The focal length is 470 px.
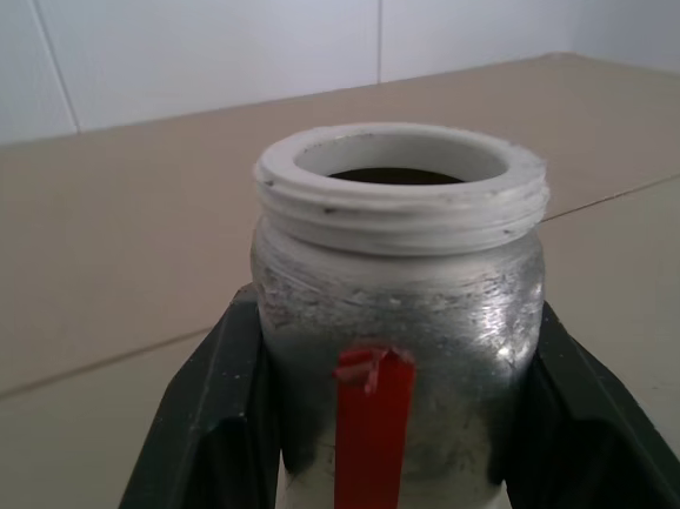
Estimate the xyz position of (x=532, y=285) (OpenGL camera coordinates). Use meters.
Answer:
(0.026, -0.004, -0.062)

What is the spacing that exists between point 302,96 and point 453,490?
1.909 feet

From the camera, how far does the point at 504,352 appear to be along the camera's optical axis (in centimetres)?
6.1

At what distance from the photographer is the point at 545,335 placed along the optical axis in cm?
7.1

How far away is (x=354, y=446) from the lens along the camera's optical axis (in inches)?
2.44

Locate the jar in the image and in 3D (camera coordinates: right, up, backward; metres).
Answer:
(397, 306), at (0.007, -0.006, -0.056)

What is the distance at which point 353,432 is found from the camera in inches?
2.40

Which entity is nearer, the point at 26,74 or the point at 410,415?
the point at 410,415

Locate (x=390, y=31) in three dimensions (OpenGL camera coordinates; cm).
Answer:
(6.4, 28.9, -60.0)

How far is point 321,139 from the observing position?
72 millimetres

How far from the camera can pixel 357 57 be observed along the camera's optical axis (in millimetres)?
598

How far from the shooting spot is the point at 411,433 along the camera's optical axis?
0.062 meters

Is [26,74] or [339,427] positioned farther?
[26,74]

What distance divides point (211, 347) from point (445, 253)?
0.120 ft

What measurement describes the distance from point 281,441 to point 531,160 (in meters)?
0.057

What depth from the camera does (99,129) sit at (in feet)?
1.665

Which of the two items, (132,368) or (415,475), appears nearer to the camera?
(415,475)
